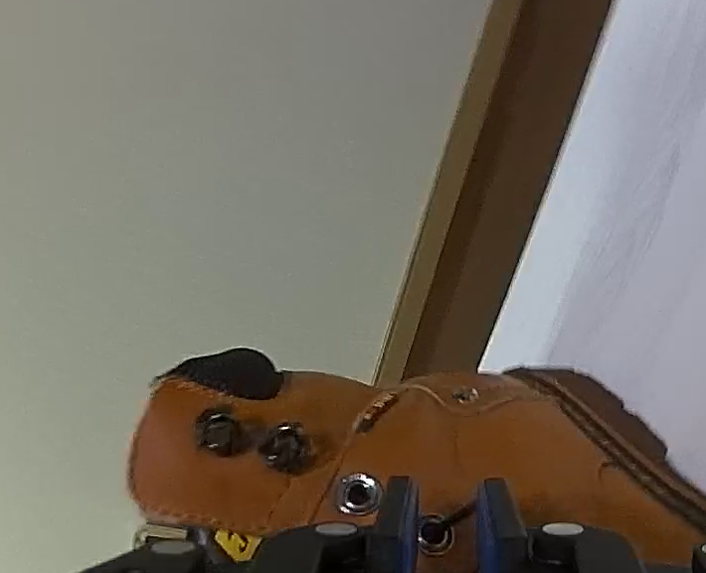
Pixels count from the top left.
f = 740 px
The surface at (116, 513) sits 2.06 m from the camera.
The surface at (196, 84) sits 1.64 m from the camera.
The surface at (66, 270) sits 1.73 m from the camera.
The surface at (232, 205) sits 1.78 m from the camera.
